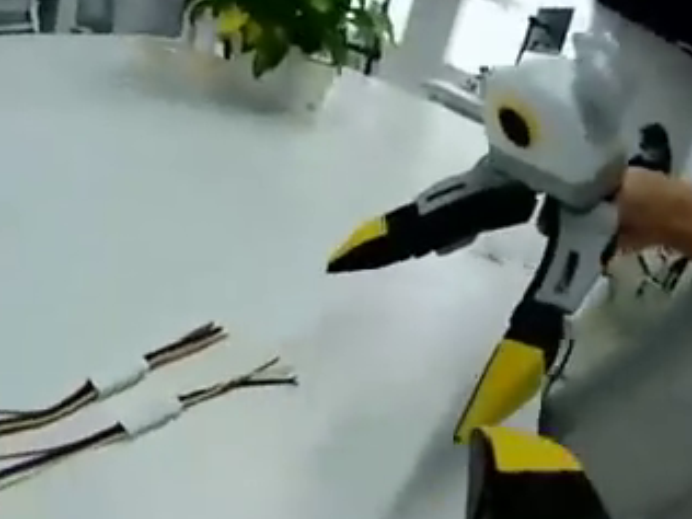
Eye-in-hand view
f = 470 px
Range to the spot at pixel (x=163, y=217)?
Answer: 36.2 cm.
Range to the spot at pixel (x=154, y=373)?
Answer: 22.9 cm.
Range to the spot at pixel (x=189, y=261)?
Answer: 32.7 cm.
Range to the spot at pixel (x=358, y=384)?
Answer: 28.6 cm.
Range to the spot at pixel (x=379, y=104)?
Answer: 123.3 cm.
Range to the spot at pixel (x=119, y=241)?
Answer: 31.2 cm.
